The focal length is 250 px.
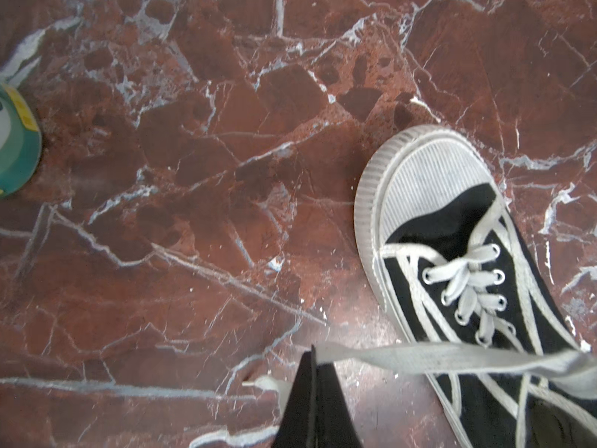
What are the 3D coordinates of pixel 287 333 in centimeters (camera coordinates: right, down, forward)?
(-0.8, 7.8, 19.4)

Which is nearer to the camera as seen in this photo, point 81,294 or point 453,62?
point 453,62

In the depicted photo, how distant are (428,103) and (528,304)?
0.14 m

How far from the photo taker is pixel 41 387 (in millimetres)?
206

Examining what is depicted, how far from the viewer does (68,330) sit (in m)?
0.20

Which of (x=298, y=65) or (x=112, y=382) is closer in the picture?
(x=298, y=65)

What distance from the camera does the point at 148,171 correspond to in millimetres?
193

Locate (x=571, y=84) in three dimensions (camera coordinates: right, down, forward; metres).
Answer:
(0.205, -0.097, 0.172)

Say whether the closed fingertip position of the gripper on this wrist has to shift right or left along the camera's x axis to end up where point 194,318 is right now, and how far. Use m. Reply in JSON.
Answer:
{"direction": "left", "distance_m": 0.084}

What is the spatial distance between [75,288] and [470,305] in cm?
27.3

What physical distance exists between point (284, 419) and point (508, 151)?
22.0cm

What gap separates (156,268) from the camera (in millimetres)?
196

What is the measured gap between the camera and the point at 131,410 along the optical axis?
20.3cm

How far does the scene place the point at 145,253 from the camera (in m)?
0.20

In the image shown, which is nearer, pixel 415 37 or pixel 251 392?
pixel 415 37

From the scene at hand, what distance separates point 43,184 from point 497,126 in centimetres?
33.7

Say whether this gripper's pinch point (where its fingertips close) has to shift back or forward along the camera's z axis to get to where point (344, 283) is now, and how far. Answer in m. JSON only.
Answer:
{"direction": "forward", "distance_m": 0.095}

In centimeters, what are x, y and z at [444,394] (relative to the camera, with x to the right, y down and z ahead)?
(8.9, 9.7, 14.6)

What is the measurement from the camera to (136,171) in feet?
0.63

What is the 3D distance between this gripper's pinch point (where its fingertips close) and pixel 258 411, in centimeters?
14.0

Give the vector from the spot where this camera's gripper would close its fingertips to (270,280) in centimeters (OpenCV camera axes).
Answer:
(-2.7, -1.1, 9.8)

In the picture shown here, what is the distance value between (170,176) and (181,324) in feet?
0.34

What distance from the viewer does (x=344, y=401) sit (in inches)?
2.73

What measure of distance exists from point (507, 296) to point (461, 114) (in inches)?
4.84

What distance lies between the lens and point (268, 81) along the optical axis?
0.18m
